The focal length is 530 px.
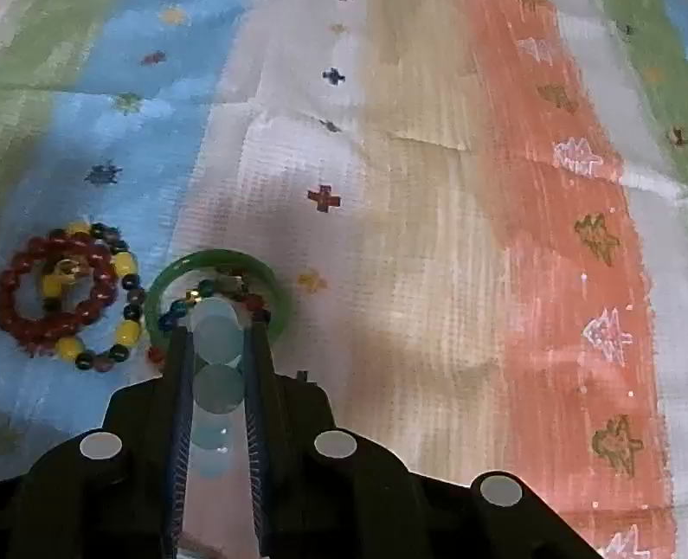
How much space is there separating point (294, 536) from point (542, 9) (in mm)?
542

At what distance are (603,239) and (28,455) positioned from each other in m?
0.365

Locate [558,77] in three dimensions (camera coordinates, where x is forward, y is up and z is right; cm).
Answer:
(41.3, 16.5, 19.4)

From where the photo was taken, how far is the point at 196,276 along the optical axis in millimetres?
278

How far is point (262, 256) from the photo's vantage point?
28.7cm

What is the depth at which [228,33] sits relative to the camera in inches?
14.84

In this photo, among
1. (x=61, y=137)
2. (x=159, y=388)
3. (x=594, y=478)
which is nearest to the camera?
(x=159, y=388)

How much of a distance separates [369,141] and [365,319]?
0.124 meters

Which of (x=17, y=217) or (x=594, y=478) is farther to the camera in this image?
(x=17, y=217)

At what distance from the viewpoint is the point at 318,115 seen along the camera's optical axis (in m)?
0.343

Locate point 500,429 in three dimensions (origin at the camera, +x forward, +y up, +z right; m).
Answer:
(0.264, -0.078, 0.084)

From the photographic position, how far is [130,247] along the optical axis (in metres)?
0.281

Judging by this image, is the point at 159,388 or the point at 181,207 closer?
the point at 159,388

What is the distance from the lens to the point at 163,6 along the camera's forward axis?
0.387 meters

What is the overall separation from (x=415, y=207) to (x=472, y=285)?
5.8 cm

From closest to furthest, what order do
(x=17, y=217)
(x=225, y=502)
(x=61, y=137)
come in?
1. (x=225, y=502)
2. (x=17, y=217)
3. (x=61, y=137)

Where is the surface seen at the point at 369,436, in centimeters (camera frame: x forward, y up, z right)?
(25.0, -7.5, 1.5)

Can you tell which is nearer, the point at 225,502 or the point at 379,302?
the point at 225,502

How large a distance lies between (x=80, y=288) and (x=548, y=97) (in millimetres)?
370

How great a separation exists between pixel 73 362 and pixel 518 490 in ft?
0.773

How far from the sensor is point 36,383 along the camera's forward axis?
23.5cm

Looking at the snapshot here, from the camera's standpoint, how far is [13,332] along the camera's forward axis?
24.4 cm

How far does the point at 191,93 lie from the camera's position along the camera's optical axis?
341mm
